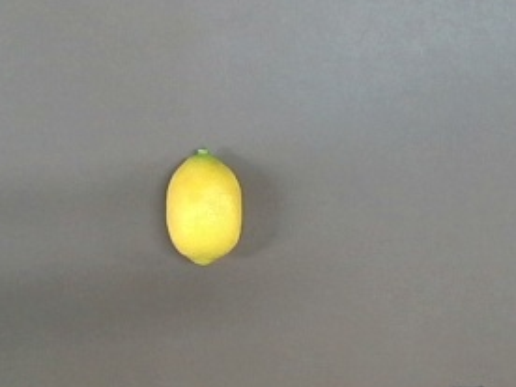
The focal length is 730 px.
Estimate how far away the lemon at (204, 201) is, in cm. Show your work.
Physical size ≈ 9.1 cm
Edge pixels: (204, 150), (204, 264)
Size in the image = 264 − 150 = 114 px
Depth = focal length × physical size / size in the image = 730 × 9.1 / 114 = 58.3 cm
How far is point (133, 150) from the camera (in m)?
0.616
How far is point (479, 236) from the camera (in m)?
0.617
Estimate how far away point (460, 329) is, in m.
0.623
